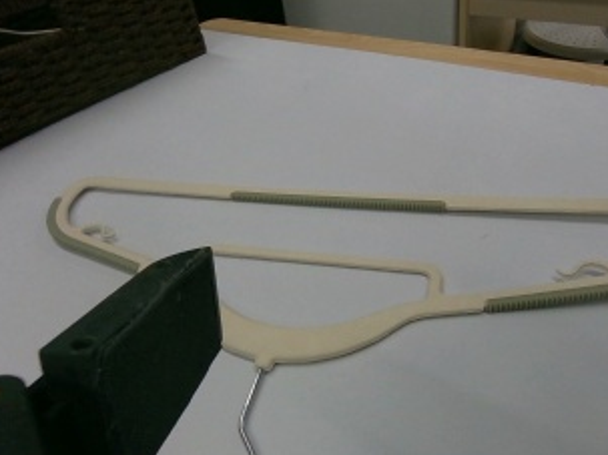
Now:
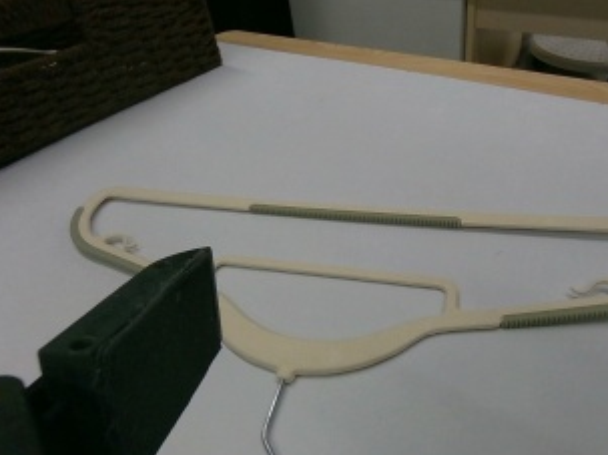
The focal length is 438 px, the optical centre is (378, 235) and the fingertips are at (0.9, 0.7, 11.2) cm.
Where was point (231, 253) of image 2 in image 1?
[212, 241]
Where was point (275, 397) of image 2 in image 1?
[253, 386]
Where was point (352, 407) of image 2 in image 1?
[331, 395]
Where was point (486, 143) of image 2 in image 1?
[474, 126]
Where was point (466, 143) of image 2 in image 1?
[454, 126]
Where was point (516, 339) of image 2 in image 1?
[501, 323]
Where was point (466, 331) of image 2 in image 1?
[450, 316]
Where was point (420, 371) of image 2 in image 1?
[402, 358]
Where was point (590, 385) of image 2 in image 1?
[577, 369]
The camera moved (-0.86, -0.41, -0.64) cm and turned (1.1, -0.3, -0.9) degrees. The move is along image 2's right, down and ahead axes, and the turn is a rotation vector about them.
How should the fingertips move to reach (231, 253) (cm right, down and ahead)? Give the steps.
Same point in image 1: (212, 241)
Lens distortion: small
Corrected for the turn = (212, 241) rotated by (-1.1, 0.3, 0.9) degrees = (214, 247)
Shift in x = 214 - 231 = -17 px
Pixels from centre = 214 - 378 = -164 px
Depth = (focal length * move right - pixels from centre * move ahead) / shift = (438 * (-0.86) - (-164) * (-0.64)) / (-17) = (-376.68 - 104.96) / (-17) = -481.64 / (-17) = 28.3 cm
Right of the camera = (x - centre x) * depth / focal length = (231 - 378) * 28.3 / 438 = -9.5 cm
Down from the camera = (y - centre y) * depth / focal length = (253 - 235) * 28.3 / 438 = 1.2 cm
From the fingertips = (right, down, depth) - fingertips = (-9.5, 1.2, 28.3) - (0.9, 0.7, 11.2) = (-10.4, 0.5, 17.1) cm
Would the fingertips close on that exact spot? no
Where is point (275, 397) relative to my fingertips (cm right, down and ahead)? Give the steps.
Same point in image 1: (253, 386)
Lens distortion: small
Corrected for the turn = (253, 386) rotated by (-1.1, 0.3, 0.9) degrees = (252, 393)
Shift in x = 252 - 275 = -23 px
Pixels from centre = 252 - 378 = -126 px
Depth = (focal length * move right - pixels from centre * move ahead) / shift = (438 * (-0.86) - (-126) * (-0.64)) / (-23) = (-376.68 - 80.64) / (-23) = -457.32 / (-23) = 19.9 cm
Right of the camera = (x - centre x) * depth / focal length = (275 - 378) * 19.9 / 438 = -4.7 cm
Down from the camera = (y - centre y) * depth / focal length = (397 - 235) * 19.9 / 438 = 7.4 cm
From the fingertips = (right, down, depth) - fingertips = (-4.7, 7.4, 19.9) - (0.9, 0.7, 11.2) = (-5.6, 6.7, 8.7) cm
Would the fingertips close on that exact spot? no
